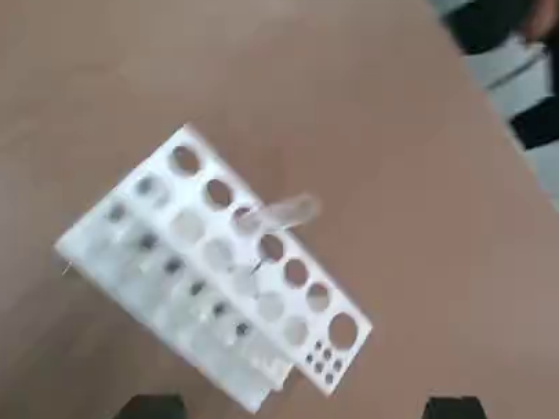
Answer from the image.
Depth reading at the spot at pixel (349, 279) in cm?
That's 55.7 cm.

camera to the spot at pixel (434, 390) distance pls
Use cm.
Depth: 59.0 cm.

Depth estimate for the spot at pixel (0, 259), please. Use cm.
Looks like 39.9 cm.

which is deeper the spot at pixel (307, 43) or the spot at pixel (490, 128)
The spot at pixel (490, 128) lies farther out.

Give me the range from the camera to the spot at pixel (240, 70). Use cm.
About 53.8 cm.

how far away is the spot at pixel (355, 179) from the camera in this shot
Use cm.
58.9 cm or so.

Next, the distance between the spot at pixel (490, 128) and the spot at pixel (434, 390). Use cm.
The distance is about 37.9 cm.

